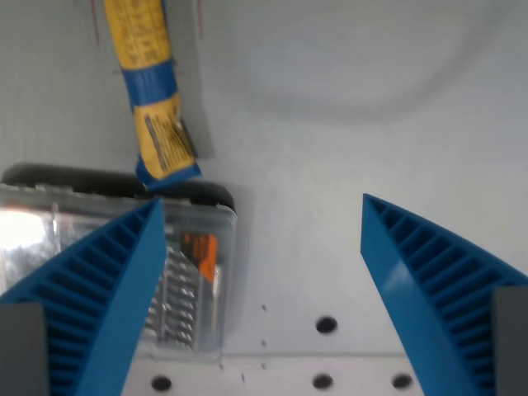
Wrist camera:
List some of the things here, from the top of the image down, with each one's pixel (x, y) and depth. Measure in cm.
- yellow and blue package: [138, 28]; 28.2 cm
- clear plastic box: [184, 320]; 38.0 cm

